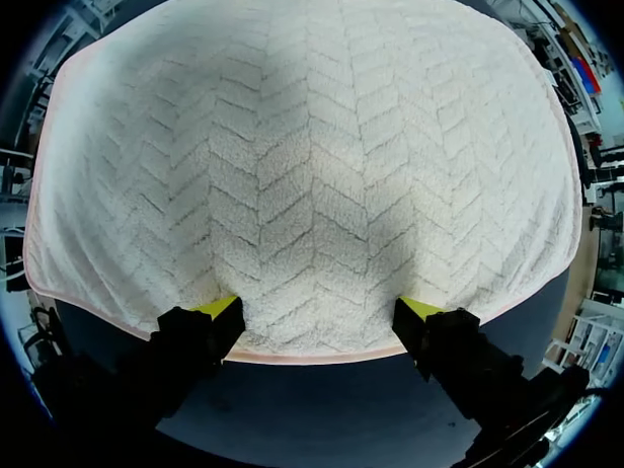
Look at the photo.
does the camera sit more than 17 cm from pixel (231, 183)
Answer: Nope
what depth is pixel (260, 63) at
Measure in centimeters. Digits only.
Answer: 9.3
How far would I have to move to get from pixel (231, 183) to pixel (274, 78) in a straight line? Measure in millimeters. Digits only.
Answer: 64
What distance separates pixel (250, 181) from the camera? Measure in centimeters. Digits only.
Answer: 9.8
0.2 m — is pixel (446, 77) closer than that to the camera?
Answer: Yep
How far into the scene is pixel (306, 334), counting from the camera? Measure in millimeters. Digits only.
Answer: 102
